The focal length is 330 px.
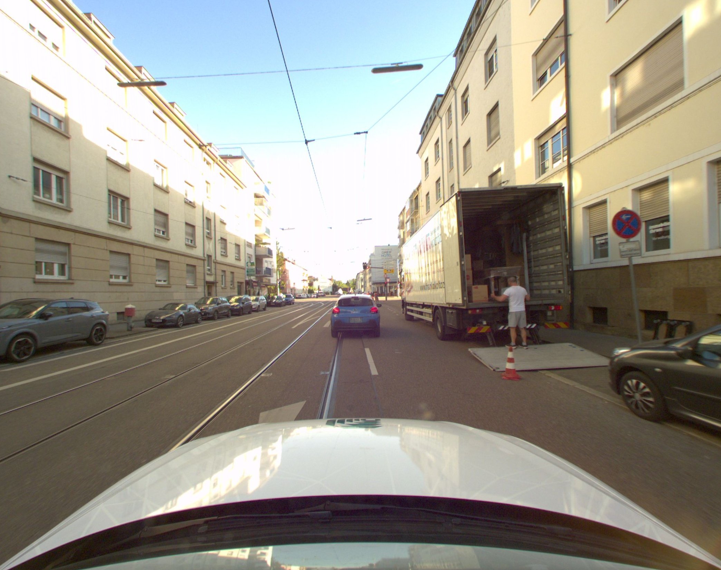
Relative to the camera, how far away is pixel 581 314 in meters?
10.9

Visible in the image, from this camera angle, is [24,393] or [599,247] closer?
[24,393]

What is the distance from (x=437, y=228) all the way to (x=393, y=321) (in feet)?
27.5

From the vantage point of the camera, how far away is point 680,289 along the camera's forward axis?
7687mm

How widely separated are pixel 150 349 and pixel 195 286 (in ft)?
61.0

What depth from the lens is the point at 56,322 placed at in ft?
31.4

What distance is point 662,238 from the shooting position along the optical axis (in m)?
8.43

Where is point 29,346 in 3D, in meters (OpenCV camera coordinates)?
(-8.99, 1.65, 8.72)

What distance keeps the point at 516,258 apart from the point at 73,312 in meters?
13.9

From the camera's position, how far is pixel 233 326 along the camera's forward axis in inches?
661

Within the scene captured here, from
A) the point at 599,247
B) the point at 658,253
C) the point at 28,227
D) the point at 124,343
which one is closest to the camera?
the point at 658,253

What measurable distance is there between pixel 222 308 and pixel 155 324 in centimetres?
623

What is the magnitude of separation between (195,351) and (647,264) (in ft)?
39.4

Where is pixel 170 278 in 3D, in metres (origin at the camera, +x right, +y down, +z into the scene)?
(-13.41, -0.45, 23.10)

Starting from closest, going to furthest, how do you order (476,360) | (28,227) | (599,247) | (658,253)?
1. (476,360)
2. (658,253)
3. (599,247)
4. (28,227)

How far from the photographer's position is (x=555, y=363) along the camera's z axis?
22.9 ft

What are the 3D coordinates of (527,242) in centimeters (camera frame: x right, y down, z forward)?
(487, -123, 1002)

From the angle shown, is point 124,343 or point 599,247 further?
point 124,343

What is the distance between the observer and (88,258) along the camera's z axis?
621 inches

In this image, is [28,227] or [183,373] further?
[28,227]

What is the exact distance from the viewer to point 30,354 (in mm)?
8832

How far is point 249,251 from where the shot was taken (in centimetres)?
4204

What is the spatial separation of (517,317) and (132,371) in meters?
8.67
